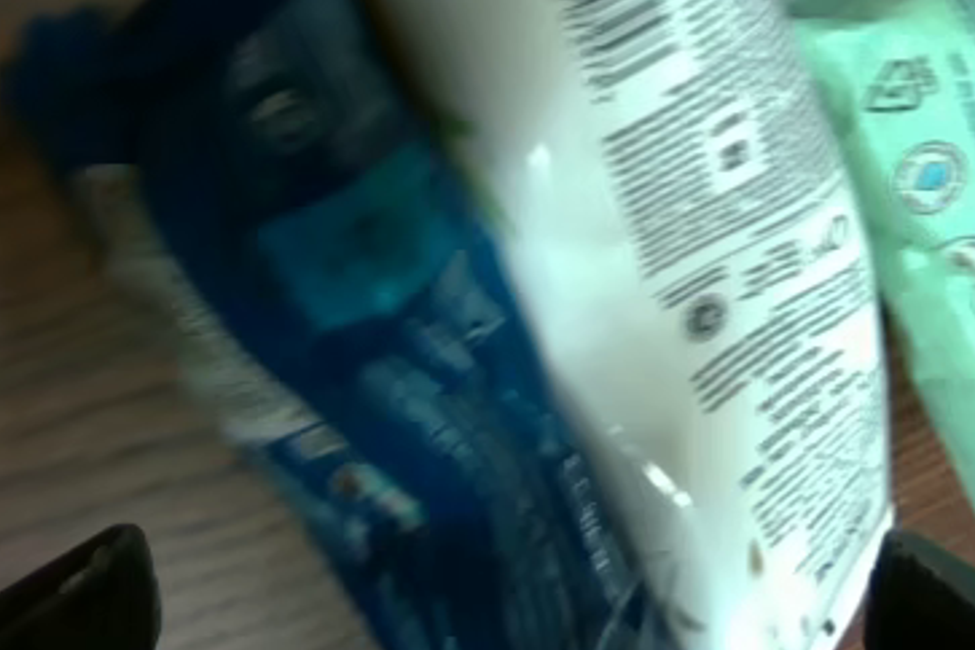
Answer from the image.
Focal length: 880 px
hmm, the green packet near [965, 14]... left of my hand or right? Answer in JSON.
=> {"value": "right"}
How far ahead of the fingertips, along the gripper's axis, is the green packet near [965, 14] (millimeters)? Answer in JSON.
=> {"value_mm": 78}
